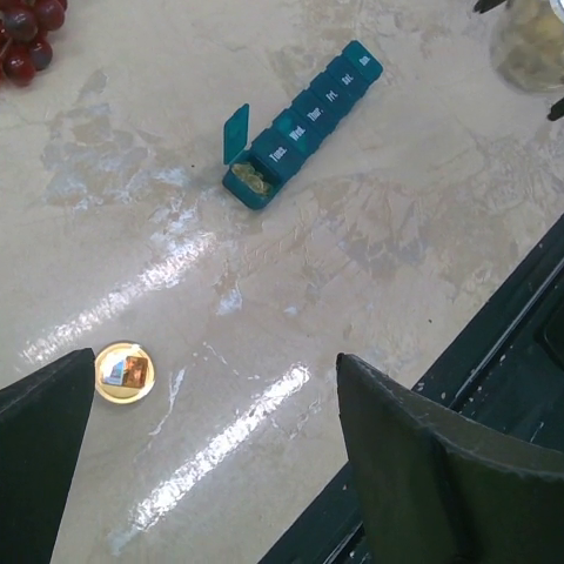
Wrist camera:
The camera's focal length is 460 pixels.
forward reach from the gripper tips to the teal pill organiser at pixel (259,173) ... 215 millimeters.
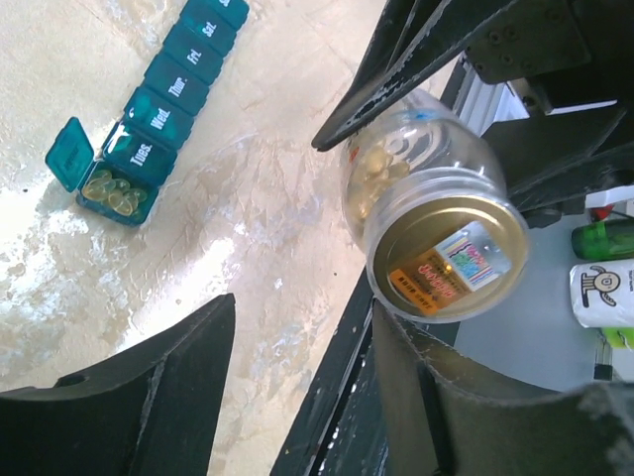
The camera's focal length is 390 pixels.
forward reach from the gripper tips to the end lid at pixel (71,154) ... 85 millimeters.
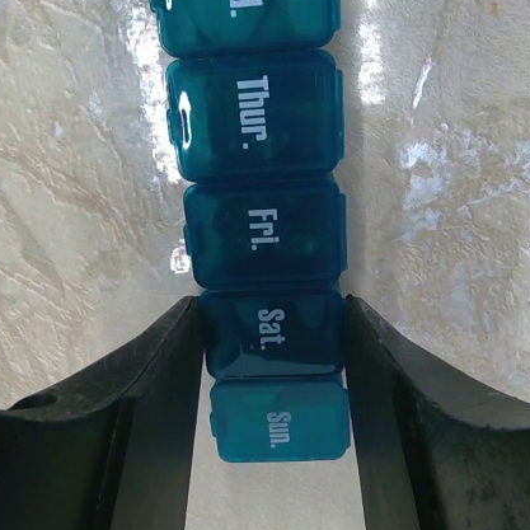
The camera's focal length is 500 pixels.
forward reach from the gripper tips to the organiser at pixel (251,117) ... 17 millimeters.
